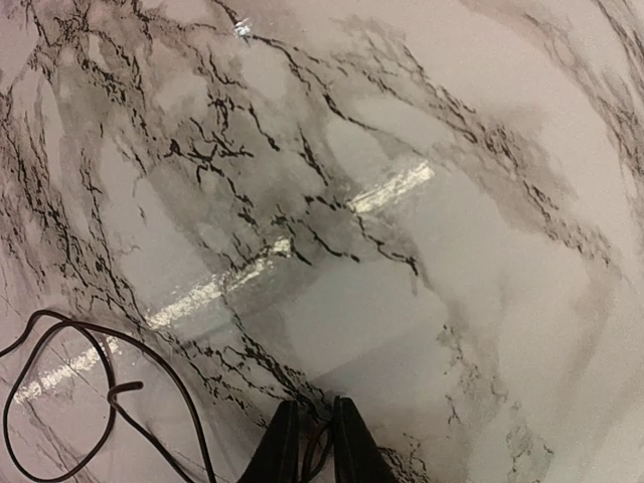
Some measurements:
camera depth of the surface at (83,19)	9.5 centimetres
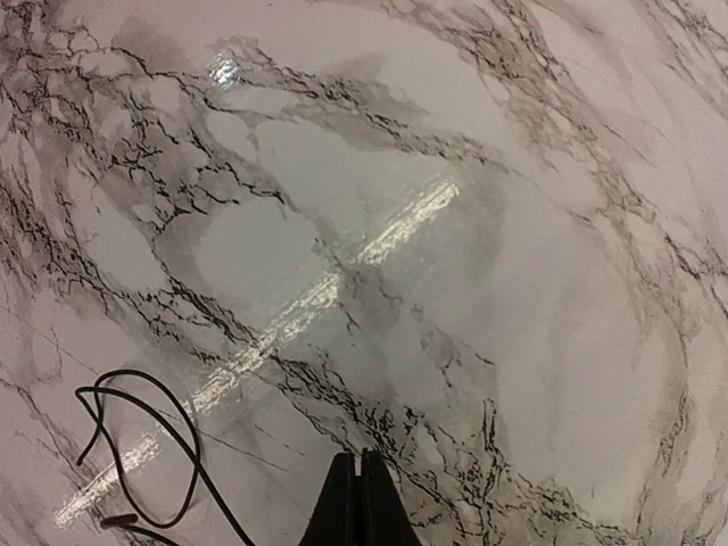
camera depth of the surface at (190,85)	14.1 centimetres
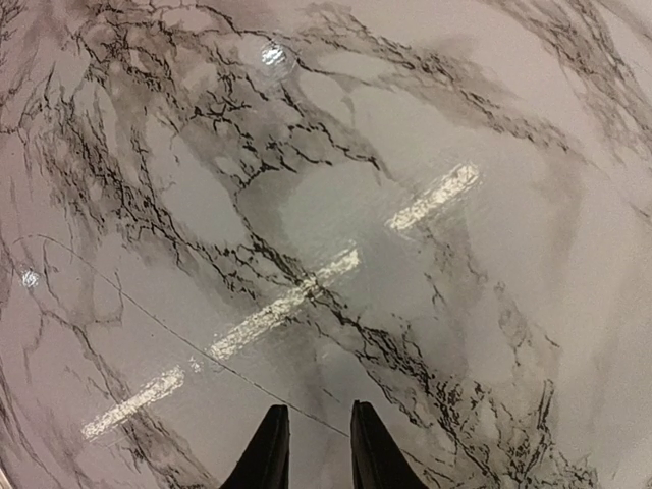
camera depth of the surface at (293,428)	12.3 centimetres
